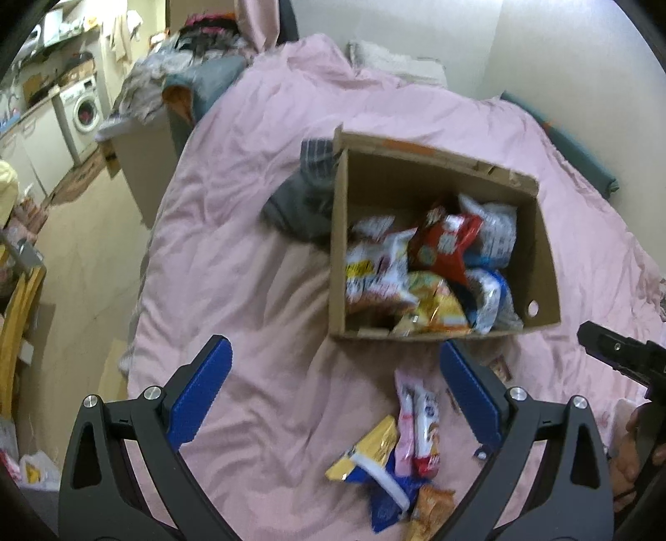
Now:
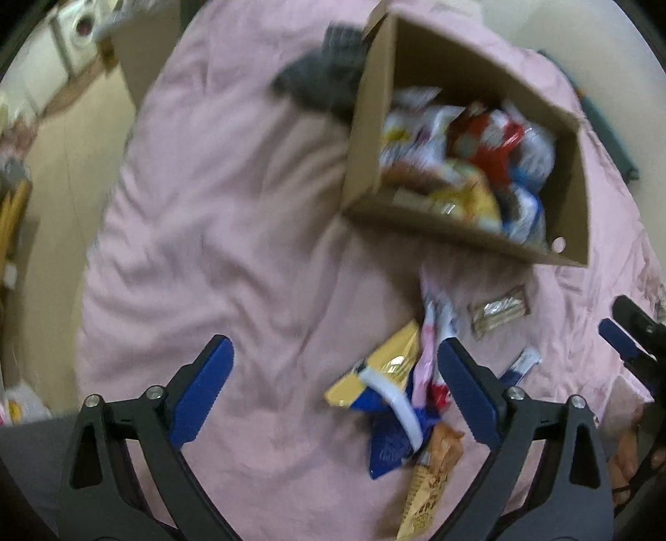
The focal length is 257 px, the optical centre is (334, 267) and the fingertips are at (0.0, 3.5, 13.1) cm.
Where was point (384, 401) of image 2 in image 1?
[369, 475]
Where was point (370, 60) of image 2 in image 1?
[336, 193]
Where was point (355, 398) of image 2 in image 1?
[348, 474]
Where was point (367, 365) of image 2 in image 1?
[356, 450]
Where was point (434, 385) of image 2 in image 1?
[416, 458]
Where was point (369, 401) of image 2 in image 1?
[360, 475]
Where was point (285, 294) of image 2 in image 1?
[290, 403]
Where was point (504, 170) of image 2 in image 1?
[463, 268]
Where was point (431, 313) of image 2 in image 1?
[408, 403]
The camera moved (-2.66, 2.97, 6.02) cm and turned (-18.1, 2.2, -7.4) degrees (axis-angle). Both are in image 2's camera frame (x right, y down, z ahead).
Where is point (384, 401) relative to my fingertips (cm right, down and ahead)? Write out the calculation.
Match in image 1: (369, 475)
Lens distortion: large, but it has little effect on this depth
With the camera's turn undone = (369, 475) rotated by (18.1, -2.2, 7.4) degrees = (336, 366)
Parallax in x = 336 − 384 = -48 px
Pixels from centre = 336 − 334 = 2 px
Depth = (focal length × move right − pixels from centre × move ahead) / parallax = (257 × (-2.66) − 2 × 6.02) / (-48) = (-683.62 − 12.04) / (-48) = -695.66 / (-48) = 14.5 cm
Right of the camera ≈ 3.2 cm
Down from the camera ≈ 8.5 cm
From the fingertips = (right, down, depth) − fingertips = (3.2, 8.5, 14.5) − (0.0, 3.5, 13.1) = (3.2, 5.0, 1.4) cm
Would the fingertips close on that exact spot? no
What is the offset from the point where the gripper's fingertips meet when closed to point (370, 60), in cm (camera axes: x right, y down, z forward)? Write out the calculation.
Match in image 1: (336, 193)
Lens distortion: too large to triangulate
Depth by eye ≈ 18.6 cm
Right of the camera ≈ 3.5 cm
Down from the camera ≈ -19.8 cm
From the fingertips = (right, down, depth) − fingertips = (3.5, -19.8, 18.6) − (0.0, 3.5, 13.1) = (3.5, -23.3, 5.5) cm
Would the fingertips close on that exact spot? no
